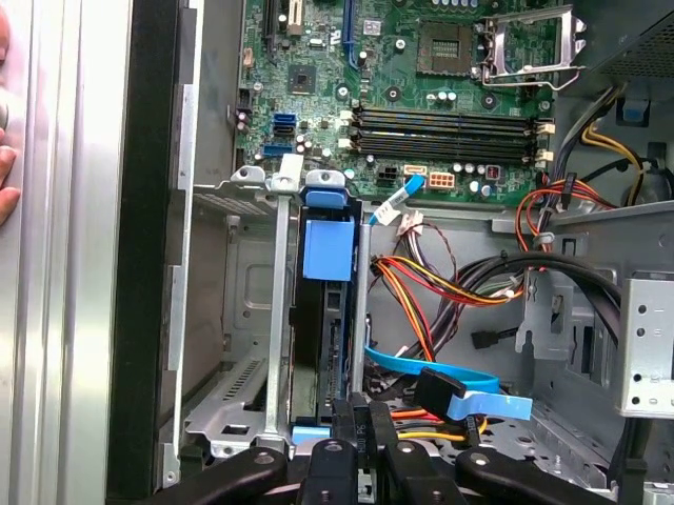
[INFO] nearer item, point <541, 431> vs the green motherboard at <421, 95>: point <541, 431>
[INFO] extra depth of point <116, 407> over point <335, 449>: 57 millimetres
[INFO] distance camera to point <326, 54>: 323 millimetres
